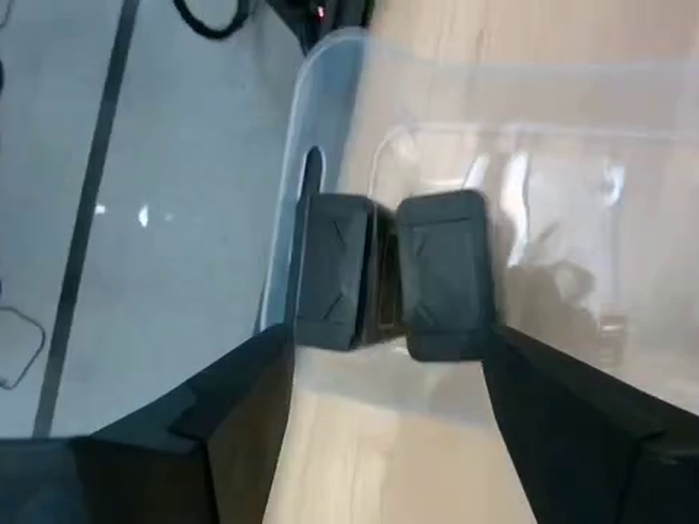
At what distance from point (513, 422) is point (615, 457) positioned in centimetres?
3.2

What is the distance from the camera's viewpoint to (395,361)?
0.245 meters

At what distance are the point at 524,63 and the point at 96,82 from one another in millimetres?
1634

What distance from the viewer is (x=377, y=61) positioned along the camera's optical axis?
260 millimetres

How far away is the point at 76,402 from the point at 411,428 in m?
1.542

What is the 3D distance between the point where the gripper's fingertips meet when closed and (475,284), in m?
0.052

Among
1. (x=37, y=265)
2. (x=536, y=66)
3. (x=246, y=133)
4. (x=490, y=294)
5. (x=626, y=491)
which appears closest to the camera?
(x=626, y=491)

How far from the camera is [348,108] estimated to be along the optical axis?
263mm

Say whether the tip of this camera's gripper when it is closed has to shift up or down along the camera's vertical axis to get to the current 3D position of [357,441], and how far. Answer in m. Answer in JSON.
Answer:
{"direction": "down", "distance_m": 0.076}

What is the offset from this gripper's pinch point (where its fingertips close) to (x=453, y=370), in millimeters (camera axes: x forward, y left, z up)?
(126, -42, -34)

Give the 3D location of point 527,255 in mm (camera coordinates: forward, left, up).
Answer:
(227, -86, 3)

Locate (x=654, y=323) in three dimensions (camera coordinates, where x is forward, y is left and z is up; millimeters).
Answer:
(207, -135, -27)

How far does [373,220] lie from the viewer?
0.534ft

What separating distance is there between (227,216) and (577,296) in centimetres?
117.2

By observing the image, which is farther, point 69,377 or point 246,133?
point 69,377

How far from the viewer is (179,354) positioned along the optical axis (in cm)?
132.5

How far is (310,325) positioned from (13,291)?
1.818 metres

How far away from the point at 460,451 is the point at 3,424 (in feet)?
6.022

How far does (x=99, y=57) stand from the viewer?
4.956 feet

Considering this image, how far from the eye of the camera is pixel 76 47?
1.552 m

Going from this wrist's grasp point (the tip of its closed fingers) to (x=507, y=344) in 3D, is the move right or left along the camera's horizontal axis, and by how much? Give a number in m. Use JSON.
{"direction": "right", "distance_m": 0.022}

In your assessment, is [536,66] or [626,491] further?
[536,66]

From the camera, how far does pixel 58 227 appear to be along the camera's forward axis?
153.2 cm

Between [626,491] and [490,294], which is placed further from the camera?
[490,294]

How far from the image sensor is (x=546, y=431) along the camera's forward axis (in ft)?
0.263

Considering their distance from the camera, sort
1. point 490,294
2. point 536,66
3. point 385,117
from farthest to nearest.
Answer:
point 385,117, point 536,66, point 490,294

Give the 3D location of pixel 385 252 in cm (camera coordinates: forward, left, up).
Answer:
(17.0, -1.3, 0.3)
